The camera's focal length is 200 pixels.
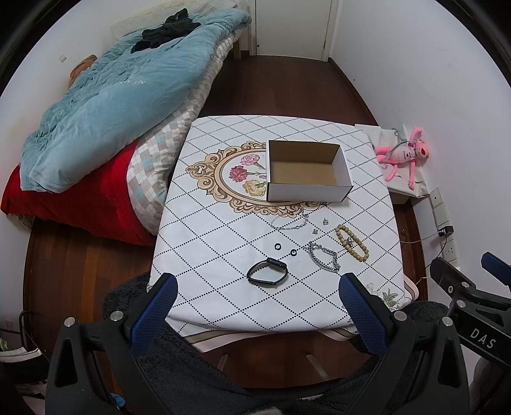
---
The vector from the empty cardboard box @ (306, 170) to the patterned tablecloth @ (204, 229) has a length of 11 inches.
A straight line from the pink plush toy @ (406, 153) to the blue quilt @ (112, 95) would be 47 inches long.
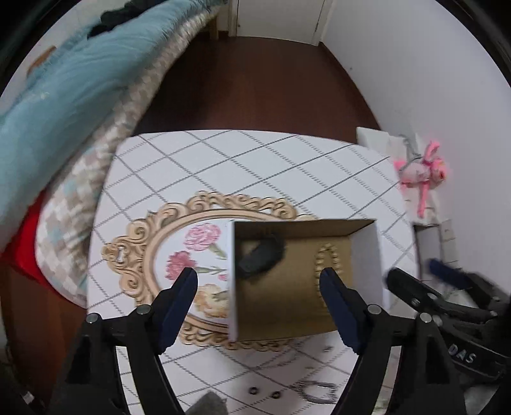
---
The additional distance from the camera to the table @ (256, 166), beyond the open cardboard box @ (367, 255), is 3 inches.
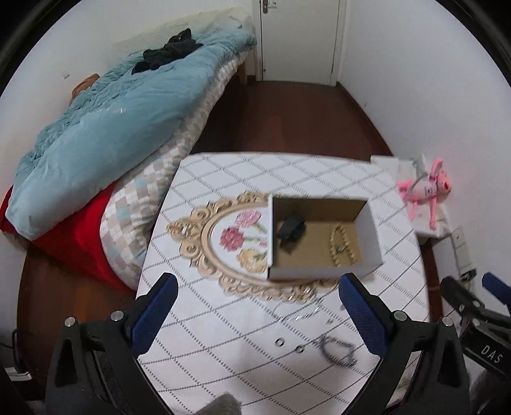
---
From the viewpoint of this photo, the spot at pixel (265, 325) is 11 inches away.
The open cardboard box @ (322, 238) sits 13 inches from the camera.
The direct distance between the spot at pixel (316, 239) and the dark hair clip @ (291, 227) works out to 3 inches.
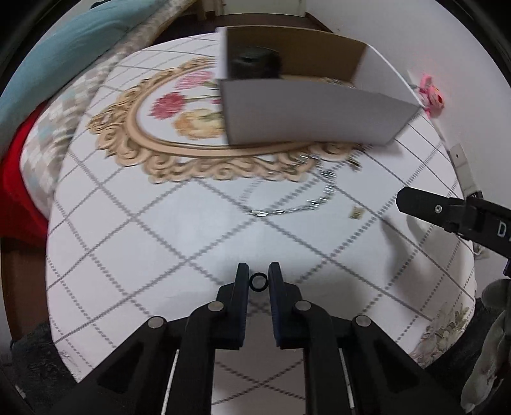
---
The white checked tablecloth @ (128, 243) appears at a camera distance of 5 inches.
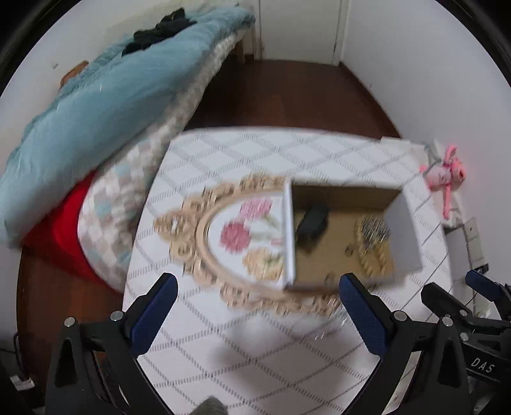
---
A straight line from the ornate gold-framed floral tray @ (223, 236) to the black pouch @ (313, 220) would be 5 inches long.
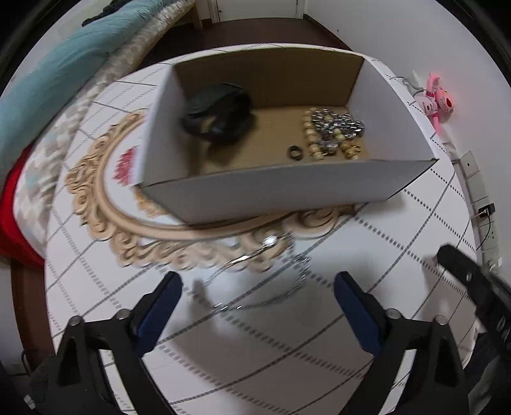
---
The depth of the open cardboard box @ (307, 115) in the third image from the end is 5 inches.
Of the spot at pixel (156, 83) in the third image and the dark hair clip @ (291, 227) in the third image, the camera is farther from the spot at pixel (156, 83) in the third image.
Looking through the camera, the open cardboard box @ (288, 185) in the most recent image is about 4 inches away.
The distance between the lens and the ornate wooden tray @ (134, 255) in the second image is 9 inches.
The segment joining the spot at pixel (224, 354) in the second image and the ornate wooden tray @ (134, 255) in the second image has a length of 7 inches.
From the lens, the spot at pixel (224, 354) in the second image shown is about 8 inches away.
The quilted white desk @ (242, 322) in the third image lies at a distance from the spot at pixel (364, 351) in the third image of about 8 inches.
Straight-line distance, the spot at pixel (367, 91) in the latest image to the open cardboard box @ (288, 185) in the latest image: 5 inches.
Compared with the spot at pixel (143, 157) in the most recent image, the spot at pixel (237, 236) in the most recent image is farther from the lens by 2 inches.
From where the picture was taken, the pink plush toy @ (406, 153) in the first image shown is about 28 inches away.
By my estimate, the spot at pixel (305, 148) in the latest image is 6 inches from the camera.
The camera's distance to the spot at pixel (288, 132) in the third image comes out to 48 inches.
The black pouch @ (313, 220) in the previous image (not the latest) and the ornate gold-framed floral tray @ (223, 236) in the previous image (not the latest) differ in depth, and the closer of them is the black pouch.
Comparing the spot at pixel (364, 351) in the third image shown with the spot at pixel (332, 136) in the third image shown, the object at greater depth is the spot at pixel (332, 136) in the third image shown.
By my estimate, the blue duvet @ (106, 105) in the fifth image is 10 inches from the camera.
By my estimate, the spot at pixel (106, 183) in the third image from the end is 6 inches from the camera.
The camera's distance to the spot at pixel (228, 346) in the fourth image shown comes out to 2 inches.
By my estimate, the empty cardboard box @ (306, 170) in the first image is 18 inches from the camera.
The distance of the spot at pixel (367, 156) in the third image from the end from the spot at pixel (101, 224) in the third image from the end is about 10 inches.
